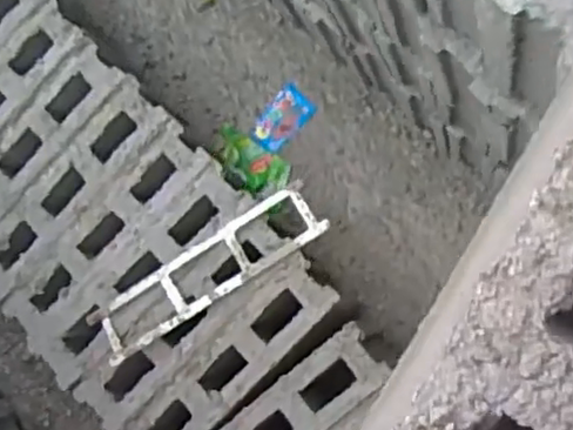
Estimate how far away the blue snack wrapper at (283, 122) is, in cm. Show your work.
Opposite edges: (256, 143), (304, 94)
Actual span ≈ 12.5 cm
Apparent span = √((304 - 256)² + (143 - 94)²) = 69 px
Focal length ≈ 760 px
Distance = focal length × actual span / apparent span = 760 × 12.5 / 69 = 137.7 cm
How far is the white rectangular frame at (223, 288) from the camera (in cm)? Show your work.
Opposite edges: (106, 340), (309, 207)
Actual span ≈ 35.2 cm
Apparent span = √((309 - 106)² + (340 - 207)²) = 243 px
Distance = focal length × actual span / apparent span = 760 × 35.2 / 243 = 110.1 cm
